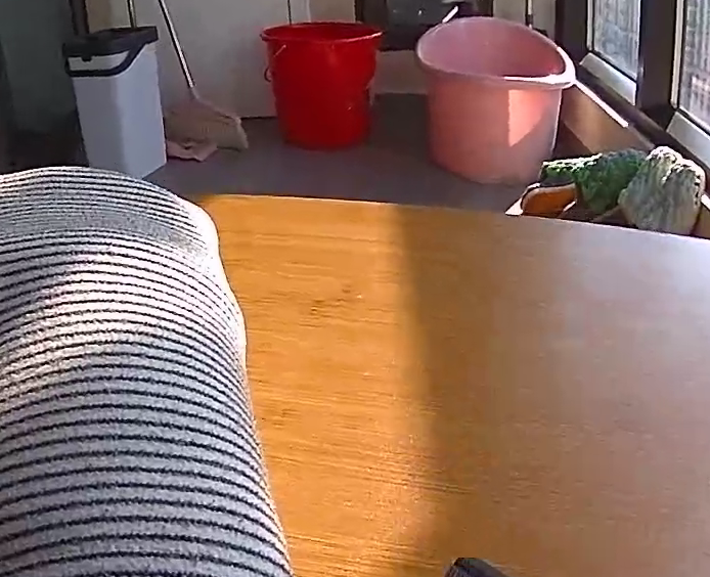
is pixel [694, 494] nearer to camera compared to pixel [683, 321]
Yep.
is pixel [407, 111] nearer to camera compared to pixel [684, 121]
Nope.
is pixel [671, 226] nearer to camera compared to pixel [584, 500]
Nope.
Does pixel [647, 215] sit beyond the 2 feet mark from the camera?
Yep.
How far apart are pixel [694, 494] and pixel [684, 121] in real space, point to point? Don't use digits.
Five feet.
